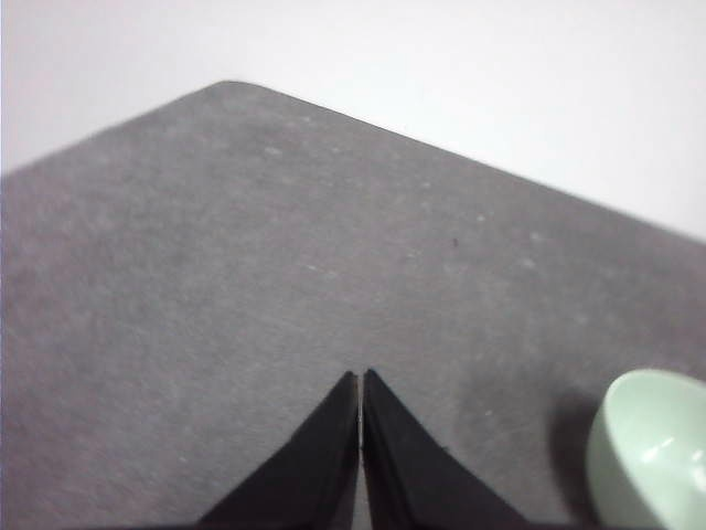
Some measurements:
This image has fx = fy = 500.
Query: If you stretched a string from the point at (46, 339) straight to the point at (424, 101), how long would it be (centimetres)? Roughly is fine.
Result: The point at (424, 101) lies at a distance from the point at (46, 339) of about 56 cm.
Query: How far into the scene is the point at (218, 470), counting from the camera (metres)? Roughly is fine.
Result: The distance between the lens and the point at (218, 470) is 0.22 m.
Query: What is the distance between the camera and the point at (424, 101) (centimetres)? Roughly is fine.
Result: Looking through the camera, the point at (424, 101) is about 68 cm away.
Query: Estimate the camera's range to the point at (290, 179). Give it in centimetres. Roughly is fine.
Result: The distance from the camera to the point at (290, 179) is 48 cm.
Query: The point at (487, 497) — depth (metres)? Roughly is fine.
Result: The point at (487, 497) lies at roughly 0.07 m from the camera.
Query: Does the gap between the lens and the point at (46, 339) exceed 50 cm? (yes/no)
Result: No
